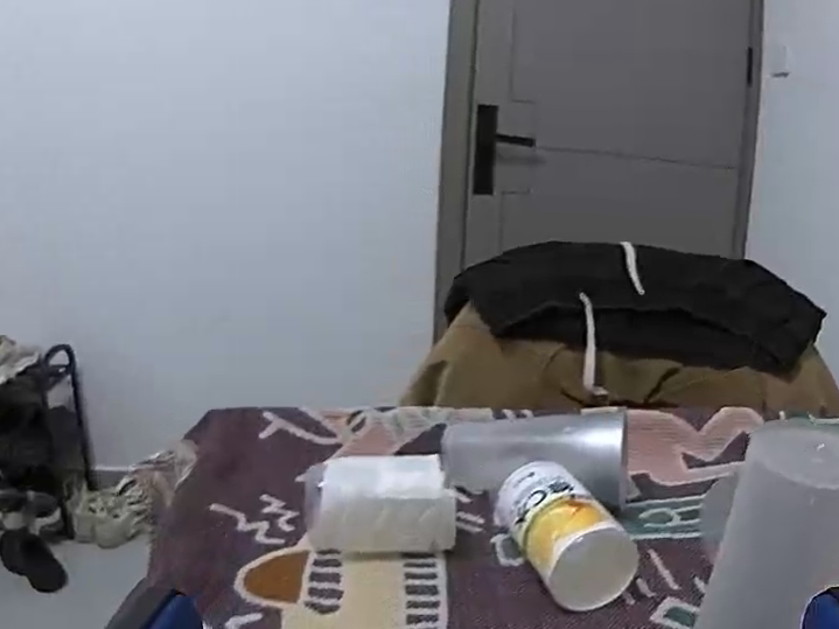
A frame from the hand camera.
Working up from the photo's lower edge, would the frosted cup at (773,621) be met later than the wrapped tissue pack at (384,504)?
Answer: no
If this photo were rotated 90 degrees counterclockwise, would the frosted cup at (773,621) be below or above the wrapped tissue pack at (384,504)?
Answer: above
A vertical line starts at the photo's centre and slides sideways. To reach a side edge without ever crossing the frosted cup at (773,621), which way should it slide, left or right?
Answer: left
